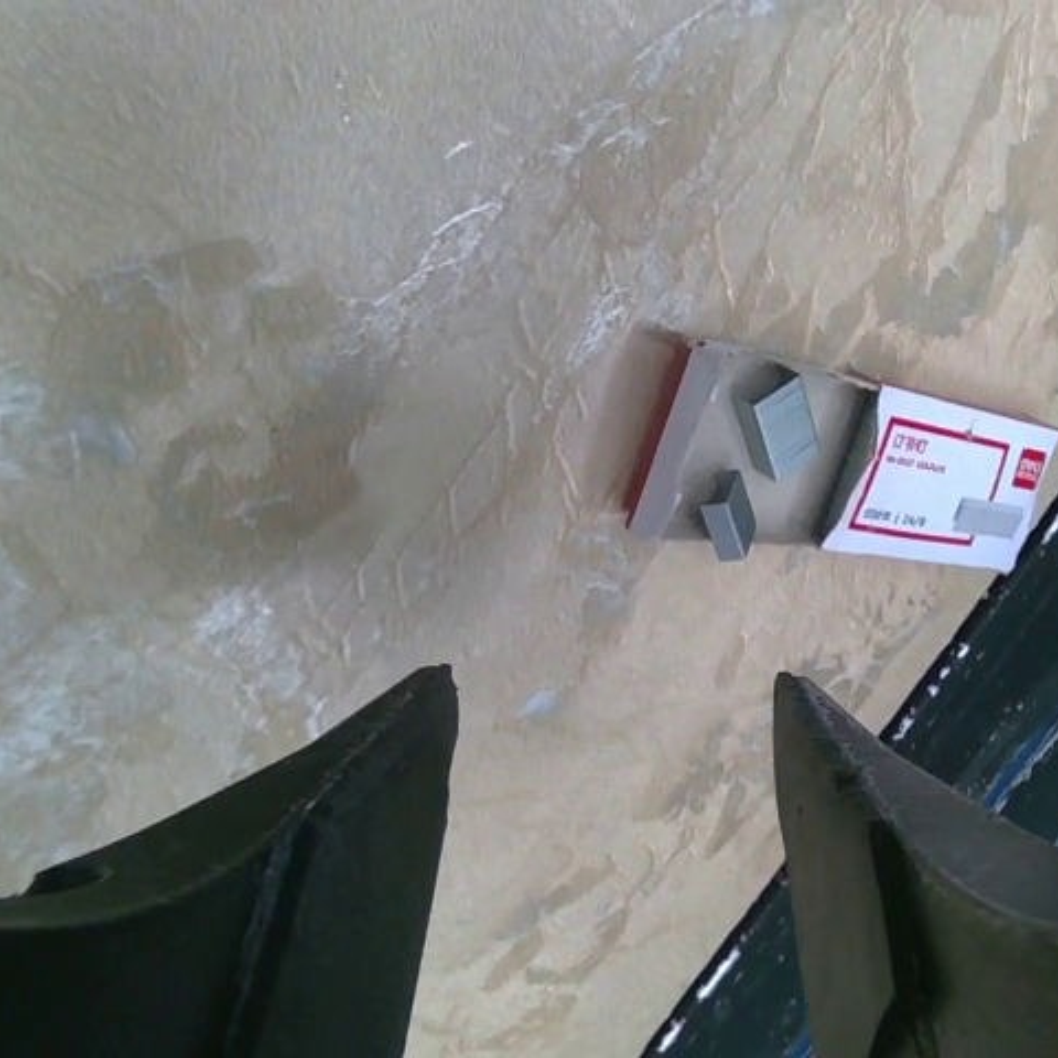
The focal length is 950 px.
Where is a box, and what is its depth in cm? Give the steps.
Pixel: (940, 472)
Opposite edges: (824, 548), (867, 380)
Size in pixels = √((867 - 824)² + (548 - 380)²) = 173 px
True size ≈ 3.8 cm
Depth = focal length × true size / size in pixels = 950 × 3.8 / 173 = 20.9 cm
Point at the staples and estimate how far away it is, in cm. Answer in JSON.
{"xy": [779, 424], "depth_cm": 19.3}
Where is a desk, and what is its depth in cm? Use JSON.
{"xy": [113, 243], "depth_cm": 13.0}
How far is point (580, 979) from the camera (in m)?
0.245
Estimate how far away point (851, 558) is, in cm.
23.4
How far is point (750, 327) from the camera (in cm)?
19.1
